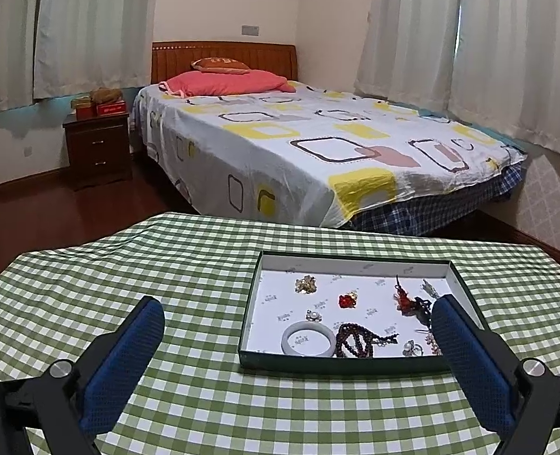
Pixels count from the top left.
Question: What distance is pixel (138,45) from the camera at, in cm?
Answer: That's 192.2 centimeters.

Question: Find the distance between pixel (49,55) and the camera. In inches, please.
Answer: Close to 61.4 inches.

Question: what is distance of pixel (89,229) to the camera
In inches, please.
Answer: I'd say 60.4 inches.

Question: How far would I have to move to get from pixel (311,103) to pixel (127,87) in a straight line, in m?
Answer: Roughly 1.354 meters in a straight line.

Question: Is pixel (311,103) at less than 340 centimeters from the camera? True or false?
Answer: true

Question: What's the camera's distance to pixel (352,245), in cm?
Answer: 64.3 centimeters.

